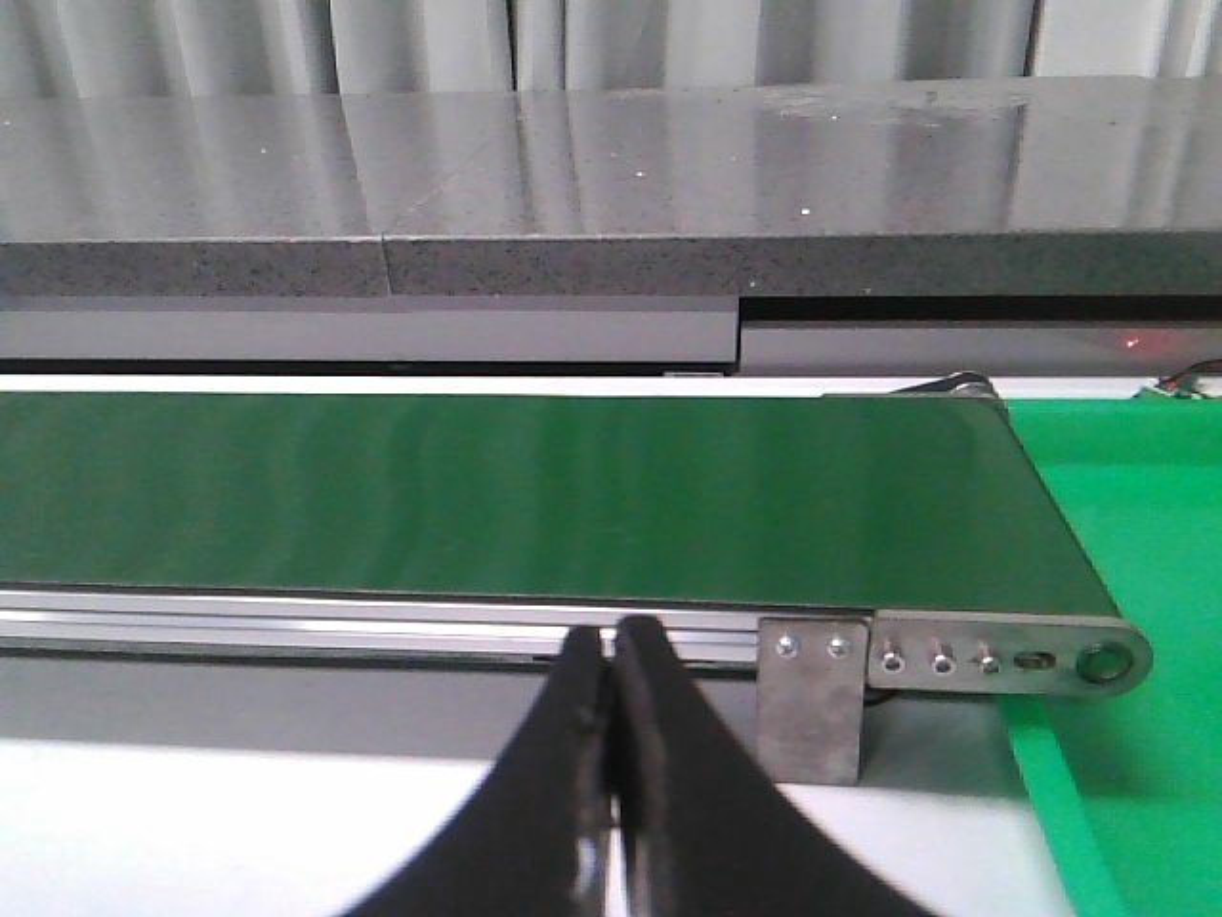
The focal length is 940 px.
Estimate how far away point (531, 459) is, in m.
0.39
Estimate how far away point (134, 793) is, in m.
0.33
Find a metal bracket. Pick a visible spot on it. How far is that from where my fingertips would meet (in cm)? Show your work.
Where the fingertips would meet: at (629, 694), depth: about 11.7 cm
Metal bracket: at (812, 658), depth: about 29.8 cm
Ahead = object depth - fingertip depth = 29.8 - 11.7 = 18.1 cm
Right of the fingertips: about 6.3 cm
Down from the fingertips: about 3.8 cm
Distance = sqrt(ahead^2 + right^2 + down^2) = sqrt(18.1^2 + 6.3^2 + 3.8^2) = 19.5 cm
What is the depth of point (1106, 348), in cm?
59.2
